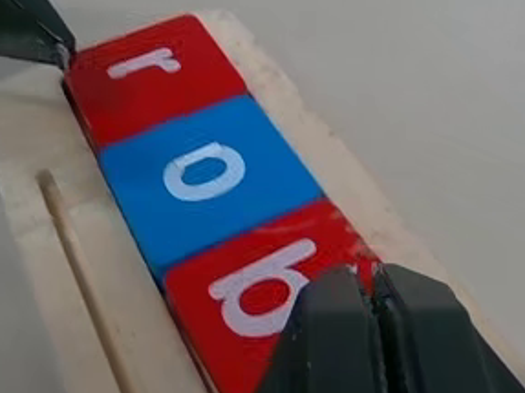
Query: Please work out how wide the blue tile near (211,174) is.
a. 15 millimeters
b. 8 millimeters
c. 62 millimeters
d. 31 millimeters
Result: d
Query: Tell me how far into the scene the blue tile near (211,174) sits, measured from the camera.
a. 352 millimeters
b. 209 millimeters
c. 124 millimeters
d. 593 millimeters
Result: c
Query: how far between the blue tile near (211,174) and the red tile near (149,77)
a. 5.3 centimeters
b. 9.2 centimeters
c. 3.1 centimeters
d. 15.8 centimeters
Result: c
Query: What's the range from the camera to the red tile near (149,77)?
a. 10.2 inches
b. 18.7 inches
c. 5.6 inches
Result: c
